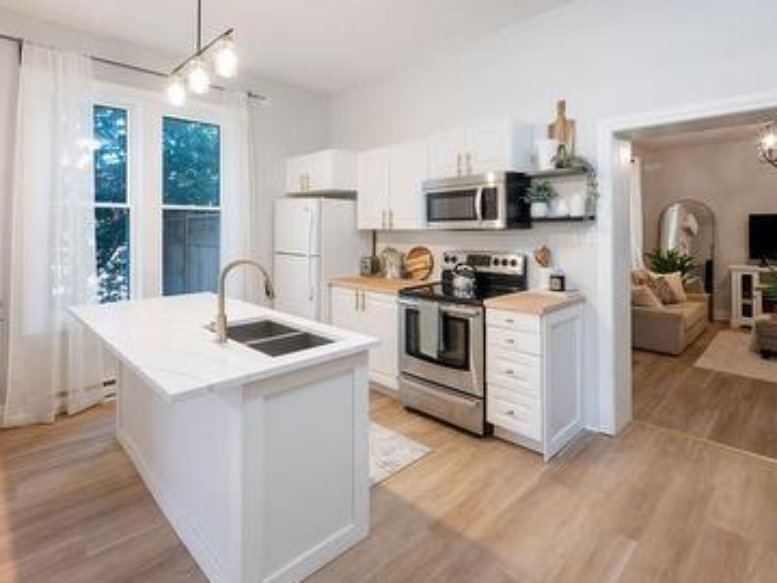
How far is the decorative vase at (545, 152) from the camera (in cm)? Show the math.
Endpoints: (546, 137), (546, 170)
True size: about 22.3 cm
Apparent size = 170 - 137 = 33 px
Focal length: about 430 px
Distance from the camera = focal length * true size / apparent size = 430 * 22.3 / 33 = 290.6 cm
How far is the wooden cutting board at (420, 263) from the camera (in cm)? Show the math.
Endpoints: (419, 245), (419, 281)
True size: about 33.8 cm
Apparent size = 281 - 245 = 36 px
Distance from the camera = focal length * true size / apparent size = 430 * 33.8 / 36 = 403.7 cm
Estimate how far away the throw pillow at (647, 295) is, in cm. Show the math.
Endpoints: (631, 300), (663, 305)
True size: about 35.0 cm
Apparent size = sqrt((663 - 631)^2 + (305 - 300)^2) = 32 px
Distance from the camera = focal length * true size / apparent size = 430 * 35.0 / 32 = 470.3 cm
